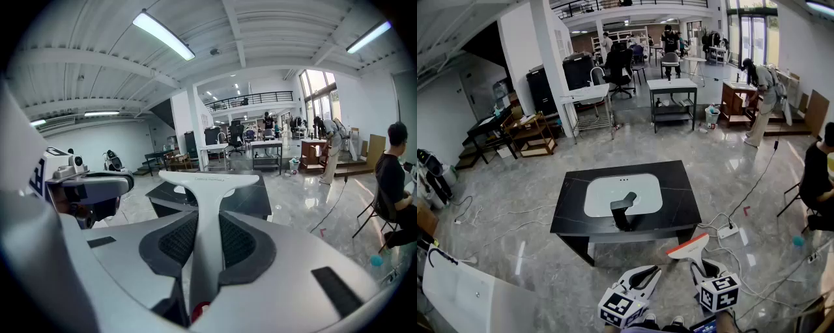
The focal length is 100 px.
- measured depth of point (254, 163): 2.5 m
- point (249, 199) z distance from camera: 0.5 m
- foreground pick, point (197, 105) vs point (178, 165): point (197, 105)
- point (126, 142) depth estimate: 3.8 m
